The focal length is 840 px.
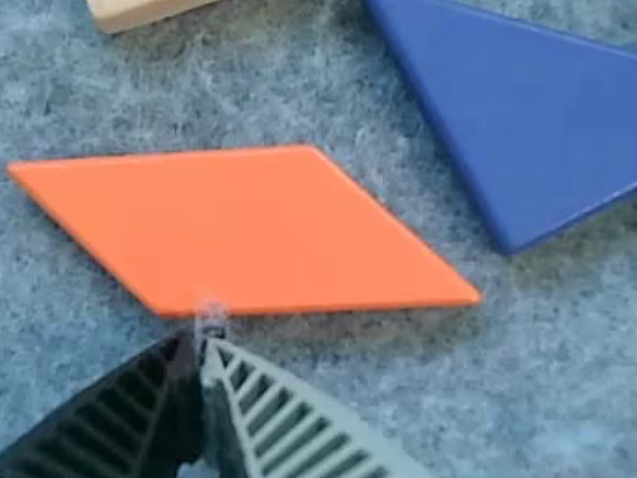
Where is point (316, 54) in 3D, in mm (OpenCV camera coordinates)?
(0, -30, 136)

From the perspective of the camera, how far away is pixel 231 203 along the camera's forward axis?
0.411ft

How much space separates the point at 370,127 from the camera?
0.135 m

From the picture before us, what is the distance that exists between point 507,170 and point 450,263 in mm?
17

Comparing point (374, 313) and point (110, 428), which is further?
point (374, 313)

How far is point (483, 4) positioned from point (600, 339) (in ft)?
0.181

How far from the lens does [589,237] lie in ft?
0.437

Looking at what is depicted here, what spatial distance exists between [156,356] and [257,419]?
0.072ft

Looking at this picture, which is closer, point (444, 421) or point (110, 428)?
point (110, 428)

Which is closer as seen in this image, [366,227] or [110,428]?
[110,428]

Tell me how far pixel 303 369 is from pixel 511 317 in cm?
3.3

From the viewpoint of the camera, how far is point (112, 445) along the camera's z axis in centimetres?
9.7

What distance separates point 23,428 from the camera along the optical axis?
0.434 ft

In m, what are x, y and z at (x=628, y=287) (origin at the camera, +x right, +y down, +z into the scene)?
(0.047, 0.007, 0.133)

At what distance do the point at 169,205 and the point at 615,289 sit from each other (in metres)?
0.069

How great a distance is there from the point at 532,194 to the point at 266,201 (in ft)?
0.127

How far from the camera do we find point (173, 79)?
5.35 inches

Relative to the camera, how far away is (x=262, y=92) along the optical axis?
0.445 ft

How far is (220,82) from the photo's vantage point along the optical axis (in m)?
0.136

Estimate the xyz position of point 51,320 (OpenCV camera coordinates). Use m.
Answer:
(-0.044, 0.013, 0.134)

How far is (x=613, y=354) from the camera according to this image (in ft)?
0.433
